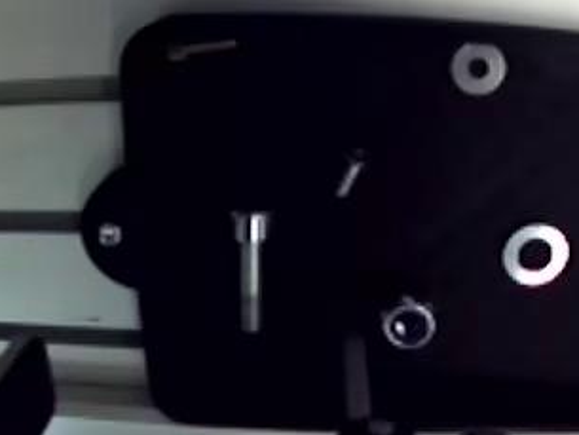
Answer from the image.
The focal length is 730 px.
measured depth of the point at (54, 320) - 11.0 inches
the point at (78, 369) distance from viewpoint - 11.4 inches
depth of the point at (522, 23) - 8.8 inches
sensor-to-point at (0, 219) distance - 10.6 inches
the point at (410, 73) vs the point at (74, 306) nearer - the point at (410, 73)
